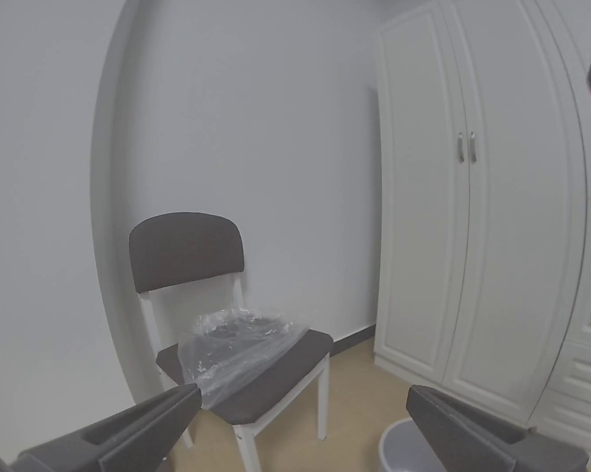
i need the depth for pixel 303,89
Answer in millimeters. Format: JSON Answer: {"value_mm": 1022}
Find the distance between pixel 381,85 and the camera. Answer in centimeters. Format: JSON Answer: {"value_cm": 97.7}
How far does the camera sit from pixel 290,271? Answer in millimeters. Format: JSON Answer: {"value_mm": 1023}
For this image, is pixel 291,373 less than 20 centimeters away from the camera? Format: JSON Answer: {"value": false}
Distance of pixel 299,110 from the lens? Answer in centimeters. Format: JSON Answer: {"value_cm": 101.7}
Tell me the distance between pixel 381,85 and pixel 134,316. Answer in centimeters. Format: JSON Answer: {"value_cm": 141.0}
